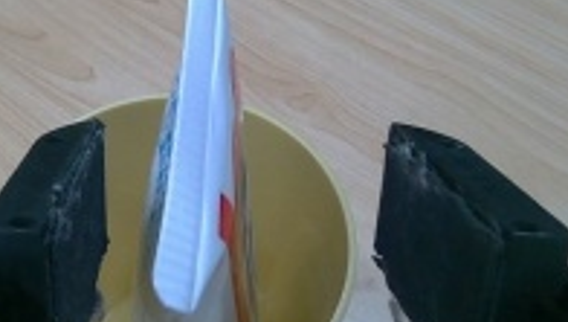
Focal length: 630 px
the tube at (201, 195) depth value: 3 in
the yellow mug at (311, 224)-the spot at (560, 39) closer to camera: the yellow mug at (311, 224)
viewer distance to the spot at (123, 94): 12 in
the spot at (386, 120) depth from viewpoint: 12 in
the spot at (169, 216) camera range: 3 in
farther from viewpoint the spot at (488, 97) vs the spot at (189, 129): the spot at (488, 97)
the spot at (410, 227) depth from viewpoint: 4 in
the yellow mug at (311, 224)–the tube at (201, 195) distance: 4 in
